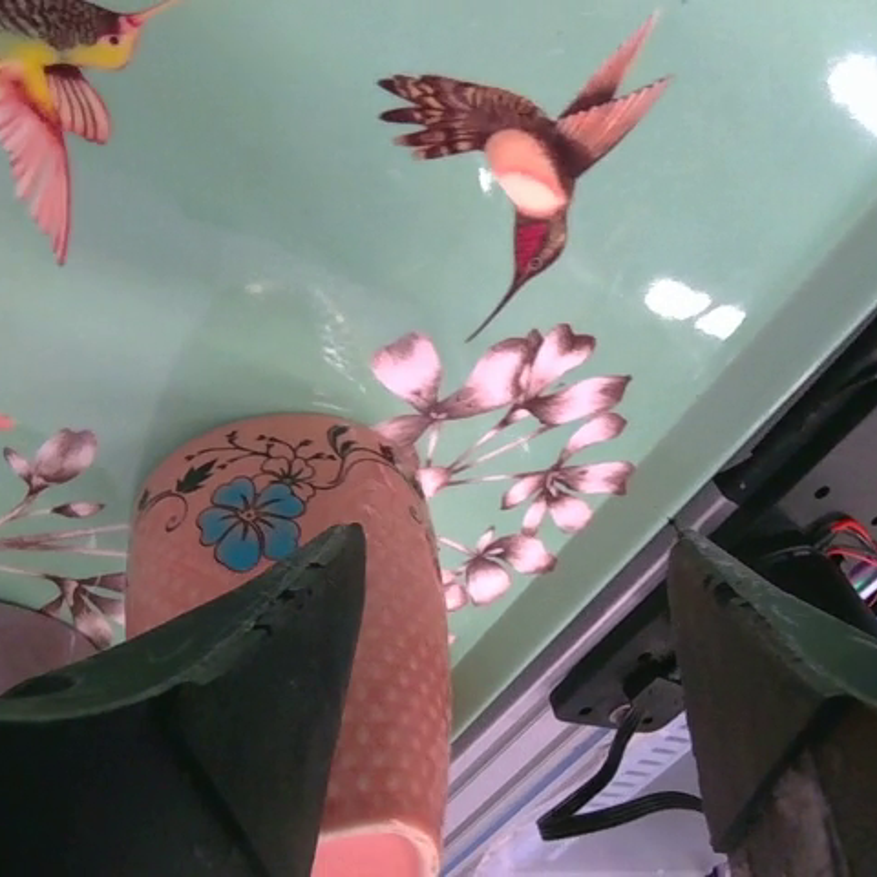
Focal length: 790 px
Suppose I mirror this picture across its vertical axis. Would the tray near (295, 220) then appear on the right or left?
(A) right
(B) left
(A)

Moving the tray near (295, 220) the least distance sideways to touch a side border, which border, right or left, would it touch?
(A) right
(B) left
(B)

